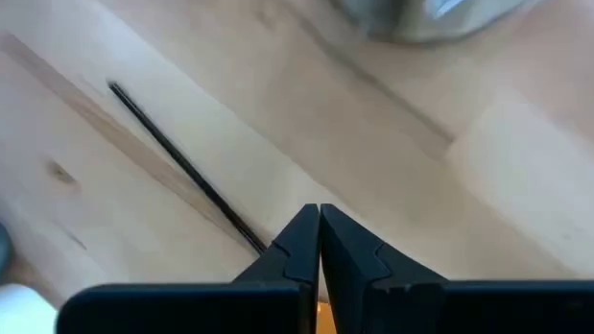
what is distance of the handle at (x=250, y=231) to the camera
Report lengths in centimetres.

Roughly 16.7 cm

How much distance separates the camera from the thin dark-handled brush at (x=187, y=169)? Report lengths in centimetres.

Roughly 16.8 cm

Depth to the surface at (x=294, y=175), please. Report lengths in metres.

Roughly 0.160 m

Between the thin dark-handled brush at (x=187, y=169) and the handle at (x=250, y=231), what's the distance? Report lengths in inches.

Roughly 1.9 in

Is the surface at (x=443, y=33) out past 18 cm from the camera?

No

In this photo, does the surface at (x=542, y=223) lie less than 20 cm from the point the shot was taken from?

Yes

